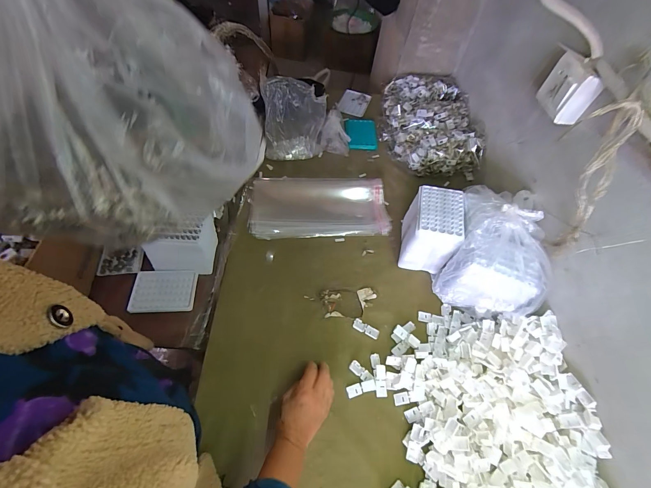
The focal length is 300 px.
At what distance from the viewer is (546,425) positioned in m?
0.49

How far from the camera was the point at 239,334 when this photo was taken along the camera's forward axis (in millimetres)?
613

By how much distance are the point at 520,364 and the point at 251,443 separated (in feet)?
1.63

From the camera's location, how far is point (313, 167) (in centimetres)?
89.8

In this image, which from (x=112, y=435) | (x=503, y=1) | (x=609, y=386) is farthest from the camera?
(x=503, y=1)

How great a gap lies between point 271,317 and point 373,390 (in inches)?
9.53

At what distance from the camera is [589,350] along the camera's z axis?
504 mm

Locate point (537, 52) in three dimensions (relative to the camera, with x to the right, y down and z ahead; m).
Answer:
(0.461, -0.416, 0.661)

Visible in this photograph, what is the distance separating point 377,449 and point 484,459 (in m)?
0.17

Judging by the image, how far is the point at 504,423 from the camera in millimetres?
507

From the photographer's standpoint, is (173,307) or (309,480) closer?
(309,480)

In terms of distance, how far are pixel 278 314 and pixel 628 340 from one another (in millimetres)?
577

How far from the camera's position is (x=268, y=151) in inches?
33.98

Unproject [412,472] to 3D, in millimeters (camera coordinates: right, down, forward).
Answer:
(145, 380, 505)

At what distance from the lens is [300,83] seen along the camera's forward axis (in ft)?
2.56

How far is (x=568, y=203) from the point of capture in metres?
0.57

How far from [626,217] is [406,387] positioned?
0.44 metres

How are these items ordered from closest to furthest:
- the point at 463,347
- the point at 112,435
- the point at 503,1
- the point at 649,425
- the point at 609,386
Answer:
the point at 112,435, the point at 649,425, the point at 609,386, the point at 463,347, the point at 503,1

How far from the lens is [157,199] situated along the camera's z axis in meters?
0.28

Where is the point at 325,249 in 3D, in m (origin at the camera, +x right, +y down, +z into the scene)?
(0.000, 0.013, 0.730)

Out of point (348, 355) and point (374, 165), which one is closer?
point (348, 355)

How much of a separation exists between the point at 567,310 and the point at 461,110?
61.9 cm
